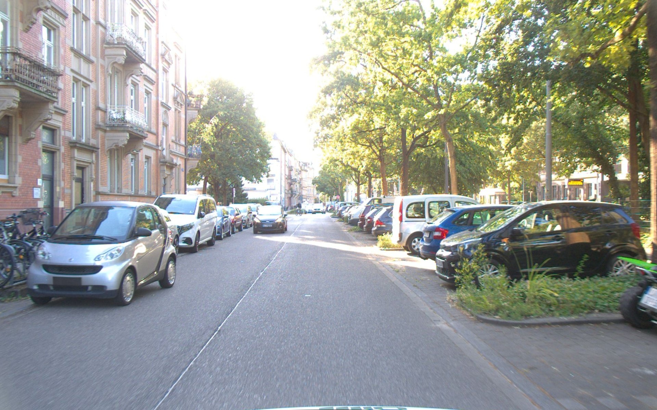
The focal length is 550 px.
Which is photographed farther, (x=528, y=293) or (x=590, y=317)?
(x=528, y=293)

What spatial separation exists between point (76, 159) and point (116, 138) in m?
3.41

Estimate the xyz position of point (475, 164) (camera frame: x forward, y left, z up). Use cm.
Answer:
(4699, -1201, 299)

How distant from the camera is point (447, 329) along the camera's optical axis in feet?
22.7

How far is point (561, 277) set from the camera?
8367 millimetres

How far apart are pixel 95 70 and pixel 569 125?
22.4 meters

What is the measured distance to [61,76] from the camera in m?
19.0

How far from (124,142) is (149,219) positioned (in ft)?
56.3

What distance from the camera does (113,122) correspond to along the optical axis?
2642 cm

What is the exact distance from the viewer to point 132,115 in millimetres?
25883

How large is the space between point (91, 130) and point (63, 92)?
2.84 m

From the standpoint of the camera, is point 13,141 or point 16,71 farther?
point 13,141

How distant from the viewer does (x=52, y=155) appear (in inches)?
831

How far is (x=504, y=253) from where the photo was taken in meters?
9.48

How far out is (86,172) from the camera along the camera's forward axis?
23.8 m

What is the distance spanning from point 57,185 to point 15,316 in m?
14.9

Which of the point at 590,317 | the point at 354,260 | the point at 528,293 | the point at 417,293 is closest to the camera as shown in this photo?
the point at 590,317

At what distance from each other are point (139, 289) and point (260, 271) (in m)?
4.03

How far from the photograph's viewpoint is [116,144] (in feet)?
83.4

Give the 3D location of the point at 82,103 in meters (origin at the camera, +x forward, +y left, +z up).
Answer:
(23.23, 10.58, 3.94)

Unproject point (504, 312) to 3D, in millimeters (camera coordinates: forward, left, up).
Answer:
(7245, -2232, -1385)

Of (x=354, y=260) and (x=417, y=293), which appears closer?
(x=417, y=293)

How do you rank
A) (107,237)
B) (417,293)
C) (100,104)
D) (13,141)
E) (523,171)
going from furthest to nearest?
(523,171) → (100,104) → (13,141) → (417,293) → (107,237)
